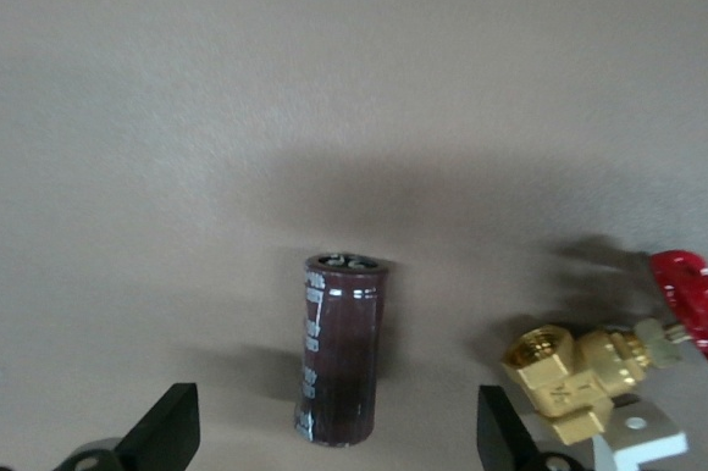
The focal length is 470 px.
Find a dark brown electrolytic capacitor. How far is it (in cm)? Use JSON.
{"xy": [346, 284], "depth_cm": 15.4}
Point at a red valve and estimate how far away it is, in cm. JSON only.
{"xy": [696, 293], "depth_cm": 13.9}
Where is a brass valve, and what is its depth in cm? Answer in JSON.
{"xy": [571, 378], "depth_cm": 16.0}
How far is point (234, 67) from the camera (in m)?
0.173
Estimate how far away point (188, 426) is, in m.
0.143
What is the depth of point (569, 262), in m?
0.179
